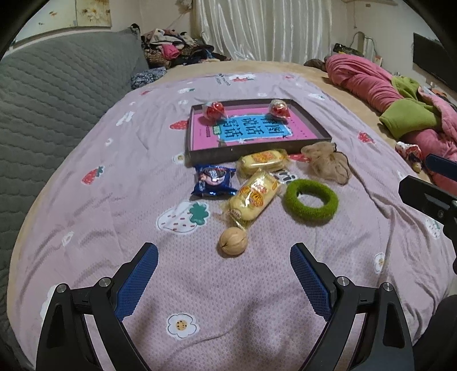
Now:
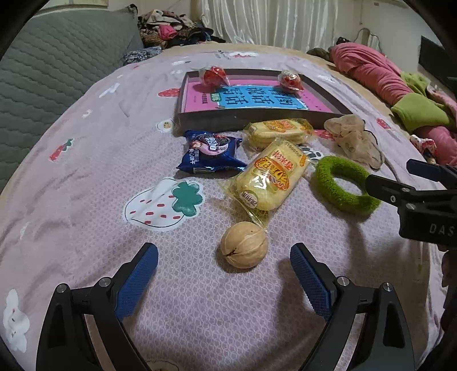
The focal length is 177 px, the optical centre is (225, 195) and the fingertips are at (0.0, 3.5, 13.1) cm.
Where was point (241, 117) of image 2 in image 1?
[236, 150]
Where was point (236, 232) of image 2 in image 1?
[227, 233]
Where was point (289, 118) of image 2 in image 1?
[272, 149]
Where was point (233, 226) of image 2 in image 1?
[226, 230]
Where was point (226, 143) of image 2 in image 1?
[223, 175]
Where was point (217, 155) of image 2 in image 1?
[217, 184]
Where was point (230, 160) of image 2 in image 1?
[226, 187]
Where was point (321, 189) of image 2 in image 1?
[288, 204]
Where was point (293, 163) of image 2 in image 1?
[267, 188]
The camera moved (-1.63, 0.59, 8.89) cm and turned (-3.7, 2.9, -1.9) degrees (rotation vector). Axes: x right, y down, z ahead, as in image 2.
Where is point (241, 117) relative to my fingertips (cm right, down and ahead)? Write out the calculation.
Same point in image 1: (236, 150)
Lens distortion: too large to triangulate
Depth: about 22.4 cm
Right of the camera: about 2.2 cm
Down from the camera: about -10.6 cm
From the fingertips = (right, down, depth) - fingertips = (2.2, -10.6, 22.4) - (0.0, 3.5, 13.1) = (2.2, -14.1, 9.3) cm
If I closed now, would that point be between the fingertips? no
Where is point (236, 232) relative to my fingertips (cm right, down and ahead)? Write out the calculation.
Same point in image 1: (227, 233)
Lens distortion: small
Corrected for the turn = (227, 233) rotated by (3.7, -2.9, 1.9) degrees = (217, 221)
Parallax in x = 217 - 236 = -19 px
Pixels from centre = 217 - 225 = -8 px
Depth = (focal length * move right - pixels from centre * move ahead) / parallax = (177 * (-1.63) - (-8) * 8.89) / (-19) = (-288.51 - (-71.12)) / (-19) = -217.39 / (-19) = 11.4 cm
Right of the camera = (x - centre x) * depth / focal length = (236 - 225) * 11.4 / 177 = 0.7 cm
Down from the camera = (y - centre y) * depth / focal length = (232 - 195) * 11.4 / 177 = 2.4 cm
From the fingertips = (right, down, depth) - fingertips = (0.7, 2.4, 11.4) - (0.0, 3.5, 13.1) = (0.7, -1.1, -1.7) cm
If I closed now, would that point be between the fingertips? maybe
